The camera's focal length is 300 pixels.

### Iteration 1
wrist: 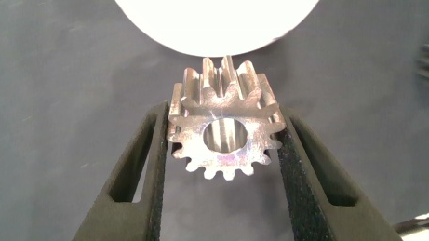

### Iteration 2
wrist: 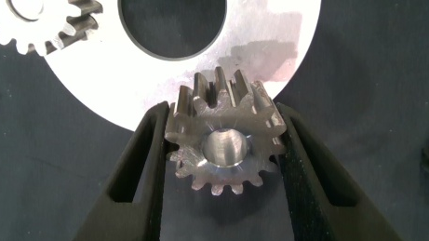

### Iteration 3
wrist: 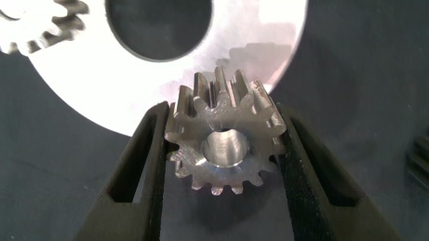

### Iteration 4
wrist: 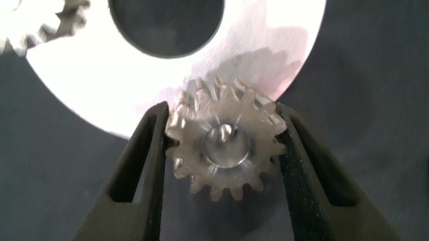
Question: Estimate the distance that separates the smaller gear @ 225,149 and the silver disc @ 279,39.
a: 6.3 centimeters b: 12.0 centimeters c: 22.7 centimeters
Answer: a

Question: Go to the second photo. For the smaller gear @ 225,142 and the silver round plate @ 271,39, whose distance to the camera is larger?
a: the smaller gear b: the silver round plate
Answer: b

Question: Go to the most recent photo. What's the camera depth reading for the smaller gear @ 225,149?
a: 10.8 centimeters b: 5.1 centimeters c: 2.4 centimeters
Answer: a

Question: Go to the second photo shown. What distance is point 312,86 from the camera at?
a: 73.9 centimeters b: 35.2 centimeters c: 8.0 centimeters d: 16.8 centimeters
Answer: d

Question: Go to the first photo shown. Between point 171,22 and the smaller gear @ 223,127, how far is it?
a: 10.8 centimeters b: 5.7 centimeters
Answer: a

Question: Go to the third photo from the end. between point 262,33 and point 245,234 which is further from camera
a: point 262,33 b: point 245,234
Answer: b

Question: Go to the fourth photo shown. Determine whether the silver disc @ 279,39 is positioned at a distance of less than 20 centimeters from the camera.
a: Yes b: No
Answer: a

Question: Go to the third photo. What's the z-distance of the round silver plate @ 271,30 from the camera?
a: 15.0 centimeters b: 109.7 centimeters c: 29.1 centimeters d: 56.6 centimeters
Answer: a

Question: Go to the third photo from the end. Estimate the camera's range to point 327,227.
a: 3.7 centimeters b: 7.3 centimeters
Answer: b

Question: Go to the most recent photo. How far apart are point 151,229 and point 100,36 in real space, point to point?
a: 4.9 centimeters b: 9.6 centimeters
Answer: b

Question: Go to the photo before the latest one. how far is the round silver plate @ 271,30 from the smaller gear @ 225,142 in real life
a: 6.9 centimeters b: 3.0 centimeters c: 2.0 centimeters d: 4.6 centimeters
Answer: a

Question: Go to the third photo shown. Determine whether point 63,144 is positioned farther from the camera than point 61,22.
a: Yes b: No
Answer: a

